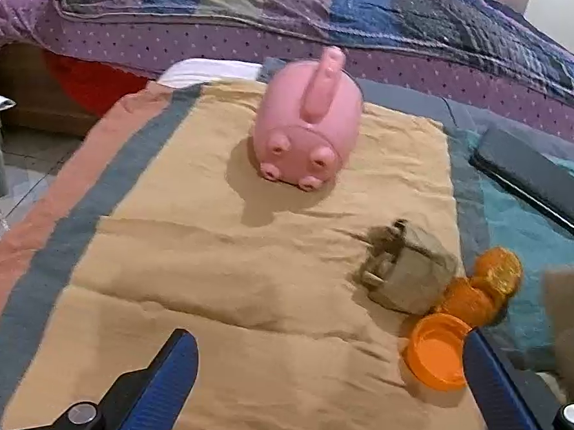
(1) the pink piggy bank, width
I need it in cm.
Solution: 7.1 cm
(2) which is deeper the pink piggy bank or the orange cloth
Solution: I'd go with the pink piggy bank.
(3) How far does the camera sit from the orange cap in cm?
Solution: Its depth is about 19.2 cm.
